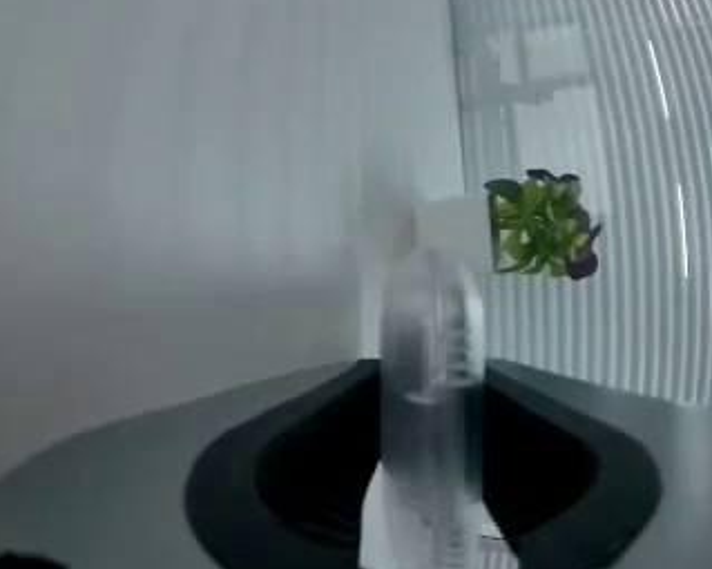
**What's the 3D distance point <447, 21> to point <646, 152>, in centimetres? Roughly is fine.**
38 centimetres

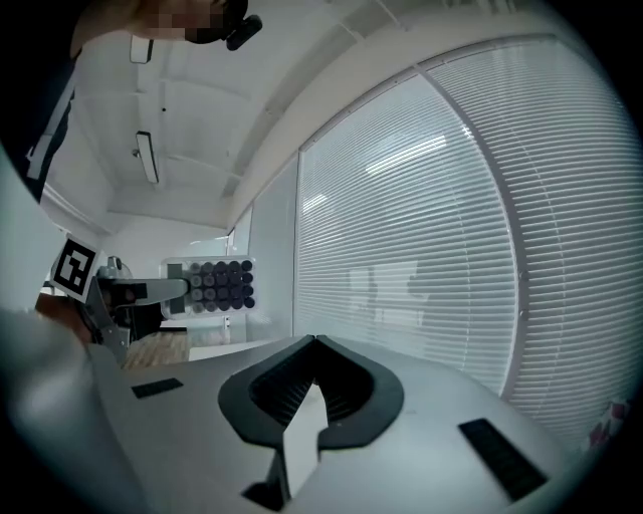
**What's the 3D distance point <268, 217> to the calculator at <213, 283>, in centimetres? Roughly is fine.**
129 centimetres

